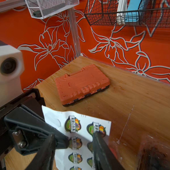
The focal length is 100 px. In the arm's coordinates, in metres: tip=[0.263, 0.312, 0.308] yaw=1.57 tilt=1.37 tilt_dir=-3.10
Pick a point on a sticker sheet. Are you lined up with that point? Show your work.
Sticker sheet: at (62, 156)
Where the gripper would land if lowered vertically: (78, 144)
Gap right in the image ≈ -0.025 m
Gap up in the image ≈ -0.003 m
Image right, in the arm's axes = (cos(yaw), sin(yaw)) = (cos(1.57), sin(1.57)) = (0.001, 1.000)
Image up, in the arm's axes = (-sin(yaw), cos(yaw)) = (-1.000, 0.001)
Move = gap right × image right + gap up × image up = -0.025 × (0.001, 1.000) + (-0.003) × (-1.000, 0.001) = (0.003, -0.025) m
Target = tip + move = (0.263, 0.312) + (0.003, -0.025) = (0.266, 0.287) m
Distance to move = √(0.003² + (-0.025)²) = 0.025 m
Lined up (within 0.02 m)? 0.025 ≥ 0.02, so no
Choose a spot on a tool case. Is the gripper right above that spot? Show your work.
Tool case: at (81, 85)
Where the gripper would land if lowered vertically: (78, 144)
Gap right in the image ≈ -0.015 m (as if seen from straight overhead; perspective puts the point's pixel right of the landing spot)
Gap up in the image ≈ 0.337 m
Image right, in the arm's axes = (cos(yaw), sin(yaw)) = (cos(1.57), sin(1.57)) = (0.001, 1.000)
Image up, in the arm's axes = (-sin(yaw), cos(yaw)) = (-1.000, 0.001)
Move = gap right × image right + gap up × image up = -0.015 × (0.001, 1.000) + 0.337 × (-1.000, 0.001) = (-0.337, -0.015) m
Target = tip + move = (0.263, 0.312) + (-0.337, -0.015) = (-0.074, 0.297) m
Distance to move = √((-0.337)² + (-0.015)²) = 0.337 m
Lined up (within 0.02 m)? 0.337 ≥ 0.02, so no
